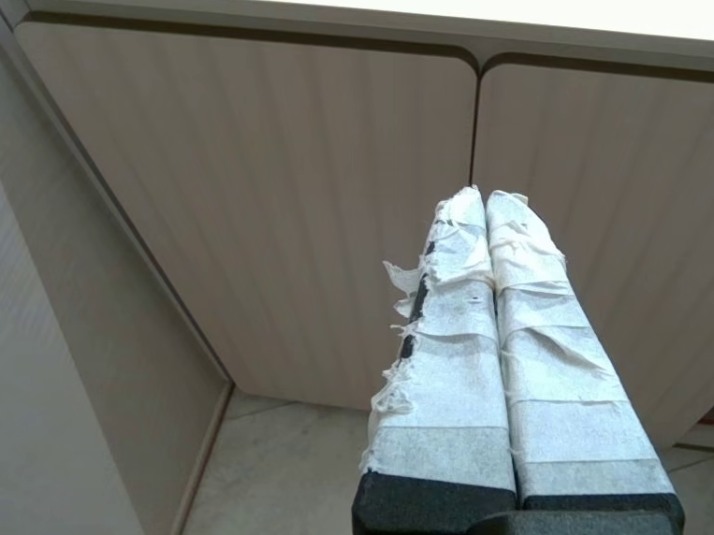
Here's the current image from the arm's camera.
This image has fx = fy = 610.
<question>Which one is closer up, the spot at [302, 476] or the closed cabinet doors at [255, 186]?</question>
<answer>closed cabinet doors at [255, 186]</answer>
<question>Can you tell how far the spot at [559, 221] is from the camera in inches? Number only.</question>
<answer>24.5</answer>
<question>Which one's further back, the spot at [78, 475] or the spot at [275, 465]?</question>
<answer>spot at [275, 465]</answer>
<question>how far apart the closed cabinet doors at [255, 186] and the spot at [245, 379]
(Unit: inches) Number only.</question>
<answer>23.7</answer>
